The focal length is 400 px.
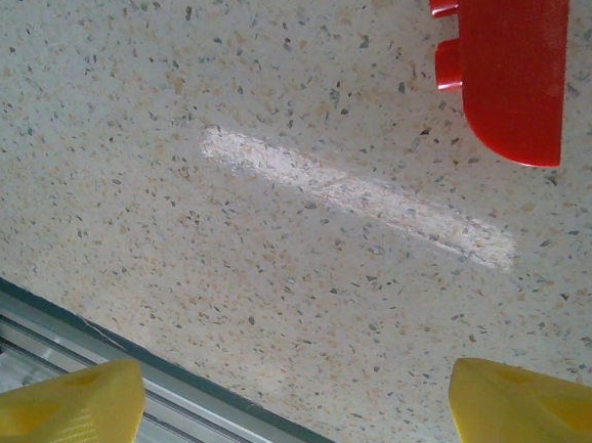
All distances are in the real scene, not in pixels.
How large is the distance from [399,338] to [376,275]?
33 mm

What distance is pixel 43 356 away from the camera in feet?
0.943

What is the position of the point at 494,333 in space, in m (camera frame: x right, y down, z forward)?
(0.075, 0.042, 0.152)

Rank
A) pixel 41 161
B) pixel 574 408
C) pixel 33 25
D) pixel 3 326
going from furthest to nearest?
pixel 3 326 → pixel 41 161 → pixel 33 25 → pixel 574 408

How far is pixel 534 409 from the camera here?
0.215 ft

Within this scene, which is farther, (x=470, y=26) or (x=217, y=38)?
(x=217, y=38)

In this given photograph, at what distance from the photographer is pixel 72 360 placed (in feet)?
0.900

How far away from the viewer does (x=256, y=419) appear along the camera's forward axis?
0.245 meters

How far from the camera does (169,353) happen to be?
230 mm

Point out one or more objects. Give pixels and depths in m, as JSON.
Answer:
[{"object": "metal rail", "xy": [83, 339], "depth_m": 0.261}, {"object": "red lego", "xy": [508, 62], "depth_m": 0.083}]

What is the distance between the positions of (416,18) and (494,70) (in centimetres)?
3.7

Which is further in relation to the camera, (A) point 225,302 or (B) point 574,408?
(A) point 225,302

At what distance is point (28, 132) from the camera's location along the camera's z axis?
7.17 inches

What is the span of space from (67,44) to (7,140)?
6.9 cm

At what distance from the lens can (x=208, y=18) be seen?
0.130 metres

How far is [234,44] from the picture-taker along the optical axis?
132 millimetres

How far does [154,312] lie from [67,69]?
0.126 metres

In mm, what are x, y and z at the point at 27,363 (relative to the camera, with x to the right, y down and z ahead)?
(-208, 110, 301)
